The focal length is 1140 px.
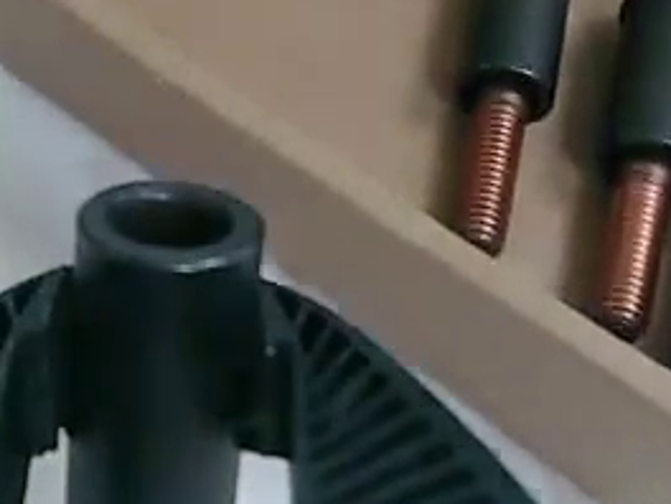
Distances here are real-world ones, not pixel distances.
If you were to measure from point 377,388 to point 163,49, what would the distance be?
0.256ft

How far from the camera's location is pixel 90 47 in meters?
0.18

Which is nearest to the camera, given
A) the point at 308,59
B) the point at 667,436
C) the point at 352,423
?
the point at 352,423

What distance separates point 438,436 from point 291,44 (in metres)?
0.13

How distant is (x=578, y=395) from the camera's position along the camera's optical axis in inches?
6.49

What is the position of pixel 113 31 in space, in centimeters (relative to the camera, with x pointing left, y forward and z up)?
(3.3, 16.9, 3.3)

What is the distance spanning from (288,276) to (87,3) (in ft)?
0.19

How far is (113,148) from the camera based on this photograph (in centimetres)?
21.4

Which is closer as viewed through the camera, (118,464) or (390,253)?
(118,464)

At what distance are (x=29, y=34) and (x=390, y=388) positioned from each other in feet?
0.36

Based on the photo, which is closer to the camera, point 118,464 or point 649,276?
point 118,464

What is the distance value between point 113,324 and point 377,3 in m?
0.12

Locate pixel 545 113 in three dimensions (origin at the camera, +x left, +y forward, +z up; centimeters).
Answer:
(-3.7, 20.6, 2.5)

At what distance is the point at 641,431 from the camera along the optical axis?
0.16 meters

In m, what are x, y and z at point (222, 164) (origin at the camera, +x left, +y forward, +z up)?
(0.018, 0.179, 0.014)

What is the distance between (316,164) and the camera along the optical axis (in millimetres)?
162

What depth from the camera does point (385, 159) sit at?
0.21 m

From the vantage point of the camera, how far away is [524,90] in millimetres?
201

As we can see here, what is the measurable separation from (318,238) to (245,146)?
0.063ft

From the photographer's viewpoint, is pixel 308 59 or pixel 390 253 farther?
pixel 308 59

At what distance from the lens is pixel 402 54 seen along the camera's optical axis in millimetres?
215

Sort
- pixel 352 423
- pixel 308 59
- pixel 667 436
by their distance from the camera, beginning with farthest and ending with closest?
pixel 308 59 → pixel 667 436 → pixel 352 423

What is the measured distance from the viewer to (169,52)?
16.8cm
